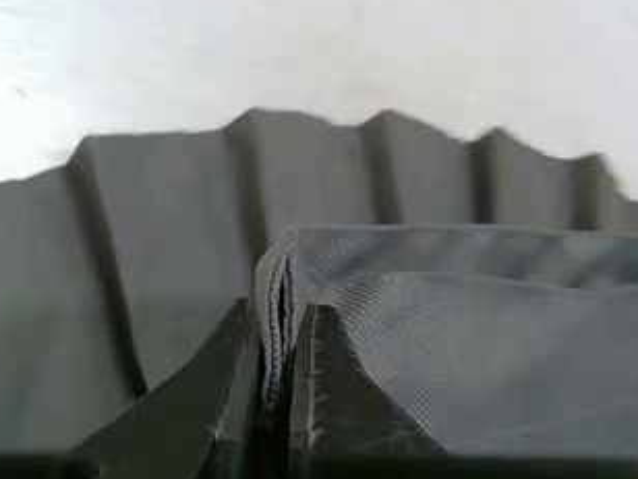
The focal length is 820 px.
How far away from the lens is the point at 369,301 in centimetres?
19.5

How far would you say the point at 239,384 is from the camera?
0.332 ft

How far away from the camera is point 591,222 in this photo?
44.0 cm

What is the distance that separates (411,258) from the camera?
20.4 centimetres

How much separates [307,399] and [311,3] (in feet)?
1.047

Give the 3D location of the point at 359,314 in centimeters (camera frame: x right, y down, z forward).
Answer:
(1.0, 1.8, 19.2)

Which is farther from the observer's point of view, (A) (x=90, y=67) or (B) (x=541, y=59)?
(B) (x=541, y=59)

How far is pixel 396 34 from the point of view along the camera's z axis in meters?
0.417

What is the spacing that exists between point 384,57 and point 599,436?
22.7 cm

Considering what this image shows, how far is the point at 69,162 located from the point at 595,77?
35.2cm

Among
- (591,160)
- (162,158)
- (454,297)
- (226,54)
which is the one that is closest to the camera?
(454,297)

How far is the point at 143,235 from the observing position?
0.950 ft

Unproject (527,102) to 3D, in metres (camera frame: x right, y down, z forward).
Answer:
(0.120, -0.079, 0.469)

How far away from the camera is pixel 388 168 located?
37.1cm

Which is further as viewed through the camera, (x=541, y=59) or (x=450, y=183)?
(x=541, y=59)

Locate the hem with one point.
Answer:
[274, 280]

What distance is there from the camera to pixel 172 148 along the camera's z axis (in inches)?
12.39

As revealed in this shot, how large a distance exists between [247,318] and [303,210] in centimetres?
20.6
